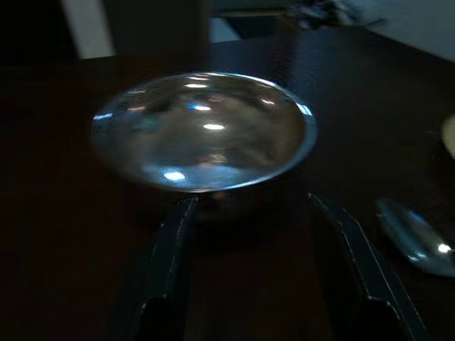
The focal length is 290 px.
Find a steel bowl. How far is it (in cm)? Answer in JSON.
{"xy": [202, 131], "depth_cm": 26.4}
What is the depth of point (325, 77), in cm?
43.9
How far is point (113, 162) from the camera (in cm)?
19.2
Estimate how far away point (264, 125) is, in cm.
25.9
